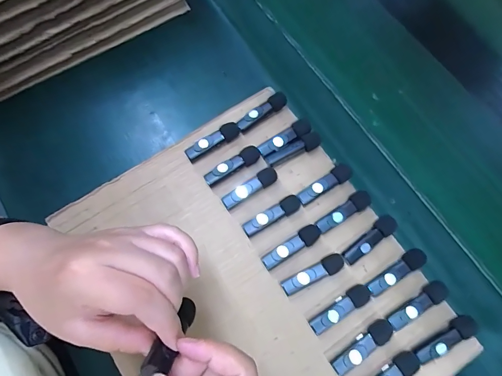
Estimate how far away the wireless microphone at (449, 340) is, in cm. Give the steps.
Opposite edges: (417, 357), (474, 320)
True size across the view ≈ 6.3 cm
Size in the image = sqrt((474 - 417)^2 + (357 - 320)^2) = 68 px
Focal length ≈ 330 px
Depth = focal length * true size / size in the image = 330 * 6.3 / 68 = 30.6 cm
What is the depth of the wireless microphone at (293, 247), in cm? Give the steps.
Opposite edges: (264, 265), (319, 228)
True size across the view ≈ 6.7 cm
Size in the image = sqrt((319 - 264)^2 + (265 - 228)^2) = 66 px
Depth = focal length * true size / size in the image = 330 * 6.7 / 66 = 33.5 cm
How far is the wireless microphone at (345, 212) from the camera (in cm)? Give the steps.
Opposite edges: (318, 227), (368, 194)
True size across the view ≈ 6.3 cm
Size in the image = sqrt((368 - 318)^2 + (227 - 194)^2) = 60 px
Depth = focal length * true size / size in the image = 330 * 6.3 / 60 = 34.6 cm
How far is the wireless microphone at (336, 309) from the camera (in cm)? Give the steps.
Opposite edges: (312, 330), (367, 289)
True size across the view ≈ 6.6 cm
Size in the image = sqrt((367 - 312)^2 + (330 - 289)^2) = 69 px
Depth = focal length * true size / size in the image = 330 * 6.6 / 69 = 31.6 cm
